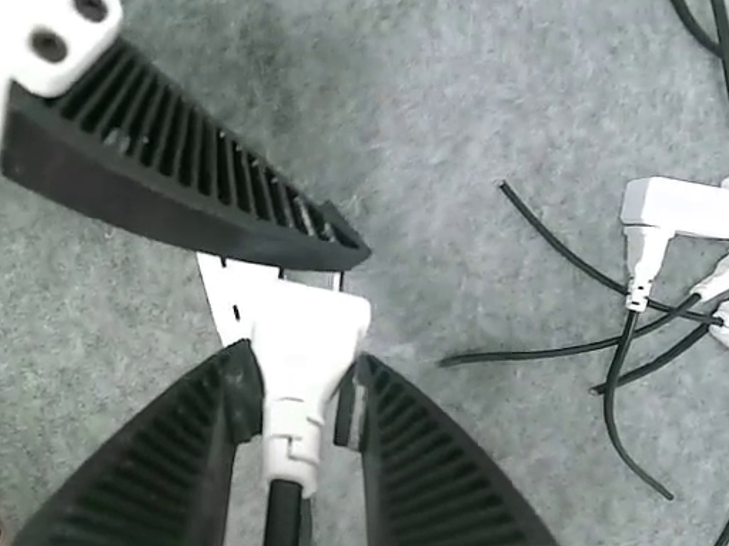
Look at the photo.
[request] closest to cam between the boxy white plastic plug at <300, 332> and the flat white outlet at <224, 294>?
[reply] the boxy white plastic plug
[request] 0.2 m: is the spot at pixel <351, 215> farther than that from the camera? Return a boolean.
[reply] true
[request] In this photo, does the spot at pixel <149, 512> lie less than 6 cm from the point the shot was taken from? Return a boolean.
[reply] false
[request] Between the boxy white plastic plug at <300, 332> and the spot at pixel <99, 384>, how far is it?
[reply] roughly 16 cm
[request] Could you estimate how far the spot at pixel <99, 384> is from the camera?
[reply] roughly 25 cm
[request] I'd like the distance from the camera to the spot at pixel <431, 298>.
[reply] roughly 29 cm
